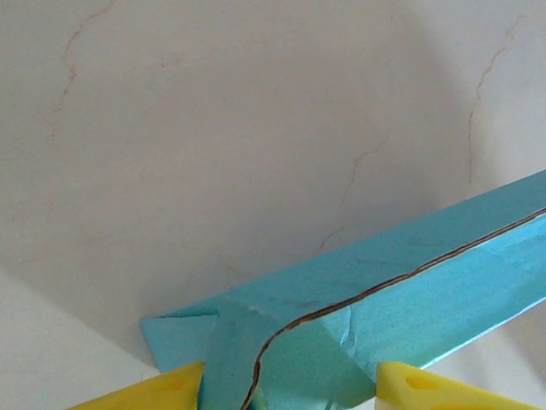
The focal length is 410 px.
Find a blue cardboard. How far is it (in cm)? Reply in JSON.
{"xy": [298, 342], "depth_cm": 8.4}
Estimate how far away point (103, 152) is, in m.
0.20
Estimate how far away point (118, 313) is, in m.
0.19
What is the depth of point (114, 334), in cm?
18.8
